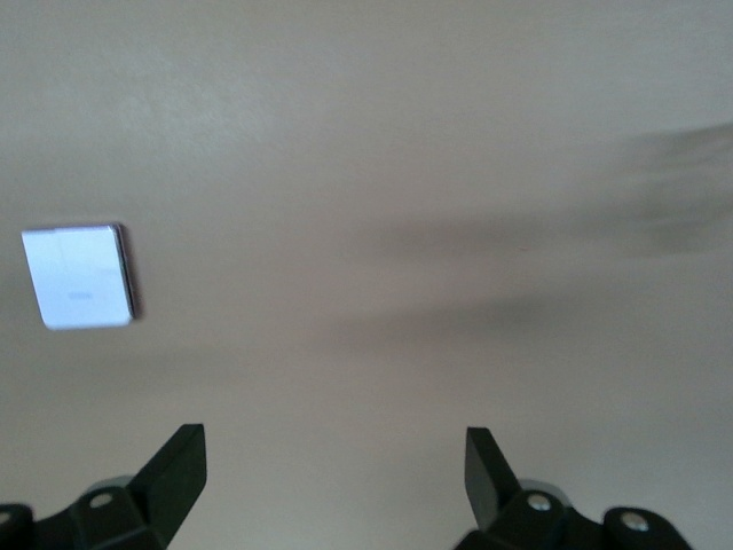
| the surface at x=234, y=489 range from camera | 44 cm |
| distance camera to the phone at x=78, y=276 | 38 cm |
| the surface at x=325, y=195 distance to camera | 37 cm |
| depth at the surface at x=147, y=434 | 43 cm |
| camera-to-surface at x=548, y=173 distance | 37 cm |
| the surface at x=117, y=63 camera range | 34 cm |
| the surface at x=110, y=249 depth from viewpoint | 37 cm |
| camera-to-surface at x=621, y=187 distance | 37 cm |
